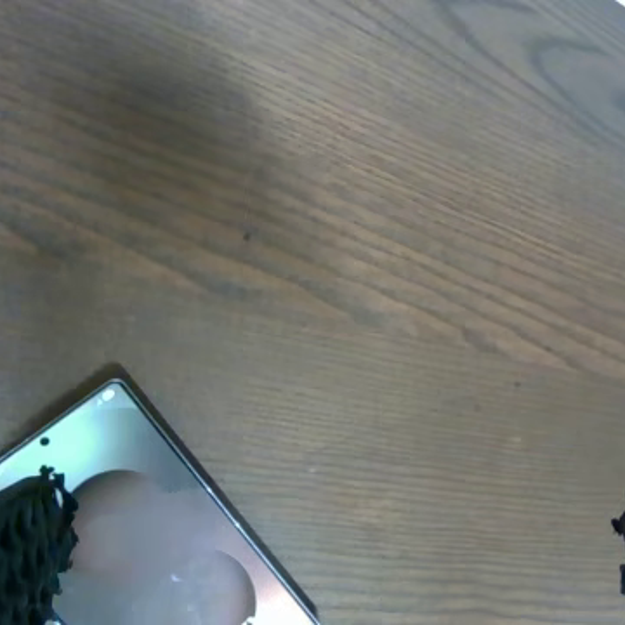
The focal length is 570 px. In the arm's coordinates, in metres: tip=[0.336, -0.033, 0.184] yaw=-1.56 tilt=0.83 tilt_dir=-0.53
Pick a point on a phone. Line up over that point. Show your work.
Phone: pixel (174, 565)
Where the gripper would land: (153, 469)
Error right in the picture ≈ 0.013 m
Error up in the picture ≈ -0.041 m
Picture right, in the arm's axes = (cos(yaw), sin(yaw)) = (cos(-1.56), sin(-1.56)) = (0.011, -1.000)
Picture up, in the arm's axes = (-sin(yaw), cos(yaw)) = (1.000, 0.011)
Move = error right · picture right + error up · picture up = 0.013 · (0.011, -1.000) + (-0.041) · (1.000, 0.011) = (-0.041, -0.013) m
New position = tip + move = (0.336, -0.033) + (-0.041, -0.013) = (0.295, -0.046) m
Length of the move = √((-0.041)² + (-0.013)²) = 0.043 m
Lined up before moving (within 0.02 m)? 0.043 ≥ 0.02, so no
